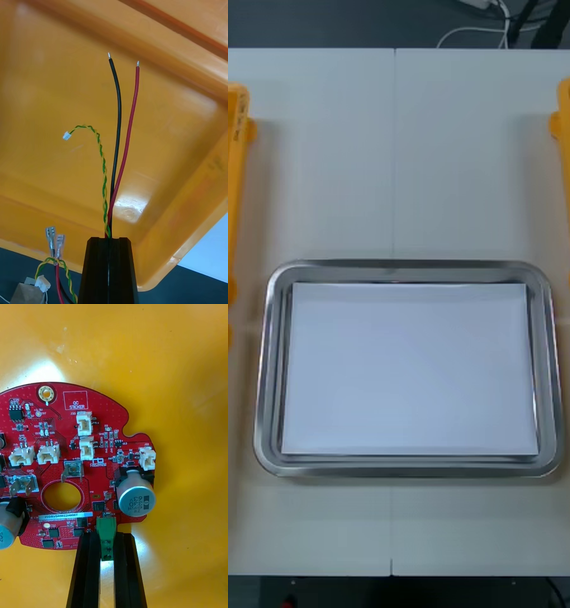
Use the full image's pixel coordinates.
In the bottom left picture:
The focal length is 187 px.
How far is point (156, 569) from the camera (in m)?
0.113
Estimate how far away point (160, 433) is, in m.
0.091
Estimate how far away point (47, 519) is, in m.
0.096
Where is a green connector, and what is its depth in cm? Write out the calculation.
Position in the image: (106, 523)
Endpoints: (106, 517), (106, 560)
Apparent size = 560 - 517 = 43 px
Physical size ≈ 2.3 cm
Distance = focal length × physical size / apparent size = 187 × 2.3 / 43 = 10.0 cm
